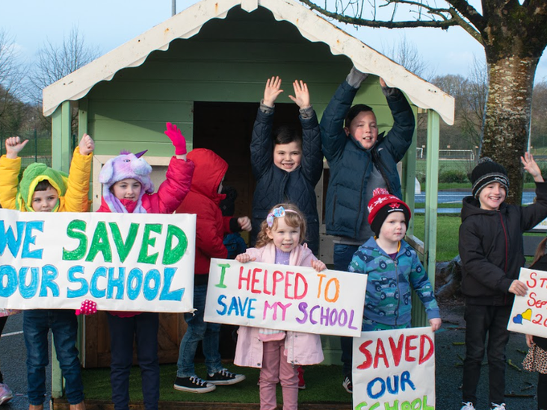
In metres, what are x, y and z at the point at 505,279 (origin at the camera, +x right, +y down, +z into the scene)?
(1.56, 0.50, 4.42)

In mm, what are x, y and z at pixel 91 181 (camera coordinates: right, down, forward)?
(-1622, -207, 5669)

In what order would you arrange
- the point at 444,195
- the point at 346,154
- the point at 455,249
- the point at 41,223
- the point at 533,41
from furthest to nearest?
the point at 444,195
the point at 455,249
the point at 533,41
the point at 346,154
the point at 41,223

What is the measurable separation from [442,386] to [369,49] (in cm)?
298

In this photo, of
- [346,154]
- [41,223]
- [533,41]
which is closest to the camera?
[41,223]

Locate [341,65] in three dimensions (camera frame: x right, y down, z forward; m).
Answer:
(0.60, -1.23, 5.73)

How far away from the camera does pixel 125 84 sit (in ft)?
18.2

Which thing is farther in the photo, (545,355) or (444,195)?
(444,195)

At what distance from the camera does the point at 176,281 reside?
406cm

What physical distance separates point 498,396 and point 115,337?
2696mm

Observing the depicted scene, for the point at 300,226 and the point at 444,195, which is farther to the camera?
the point at 444,195

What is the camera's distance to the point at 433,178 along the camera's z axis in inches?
184

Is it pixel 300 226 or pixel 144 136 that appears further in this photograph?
pixel 144 136

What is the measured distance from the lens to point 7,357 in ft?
20.0

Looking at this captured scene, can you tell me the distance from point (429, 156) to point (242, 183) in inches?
142

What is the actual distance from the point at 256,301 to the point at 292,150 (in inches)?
51.7

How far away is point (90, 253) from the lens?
13.3 feet

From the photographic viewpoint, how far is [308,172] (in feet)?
16.3

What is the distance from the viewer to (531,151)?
24.4 metres

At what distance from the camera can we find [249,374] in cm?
534

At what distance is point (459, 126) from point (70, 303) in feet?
88.0

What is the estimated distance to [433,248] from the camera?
15.2 feet

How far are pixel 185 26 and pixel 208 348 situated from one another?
2.43m
